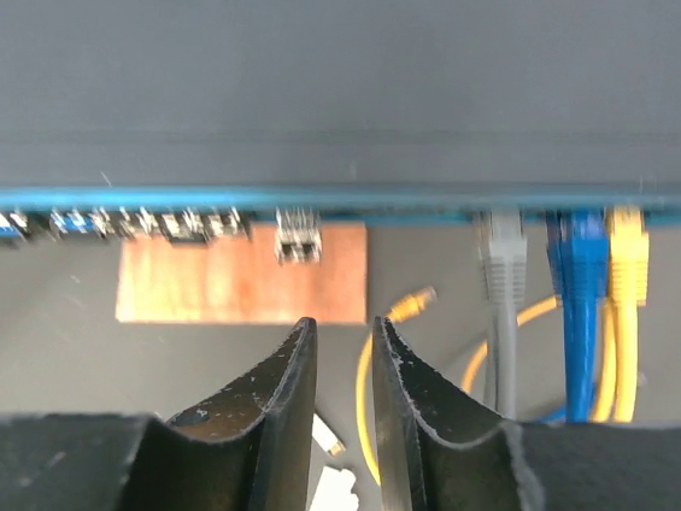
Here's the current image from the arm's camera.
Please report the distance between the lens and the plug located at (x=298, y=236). 6.1 in
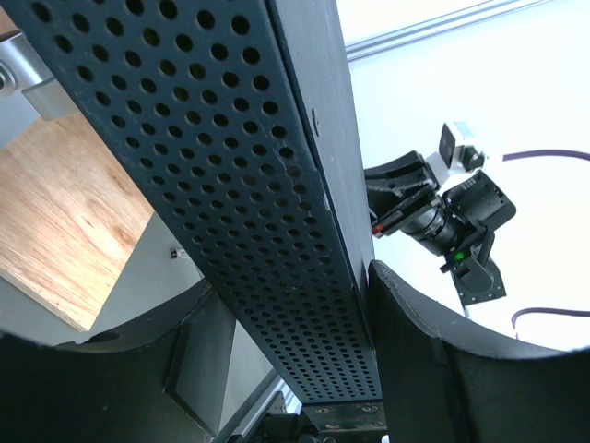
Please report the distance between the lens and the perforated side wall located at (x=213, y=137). 2.9 in
